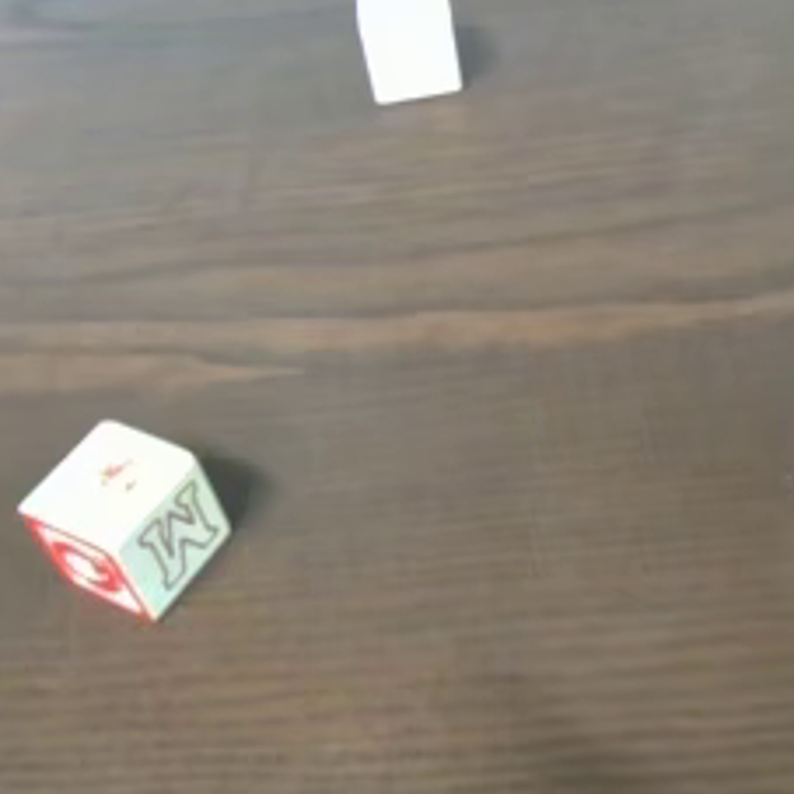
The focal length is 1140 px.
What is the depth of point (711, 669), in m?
0.242
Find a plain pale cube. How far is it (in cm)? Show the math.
Position in the image: (407, 33)
Edge pixels: (365, 47), (451, 31)
Apparent size = sqrt((451 - 365)^2 + (47 - 31)^2) = 87 px
True size: about 3.0 cm
Depth = focal length * true size / apparent size = 1140 * 3.0 / 87 = 39.3 cm
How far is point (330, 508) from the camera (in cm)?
28.4
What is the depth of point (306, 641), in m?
0.259
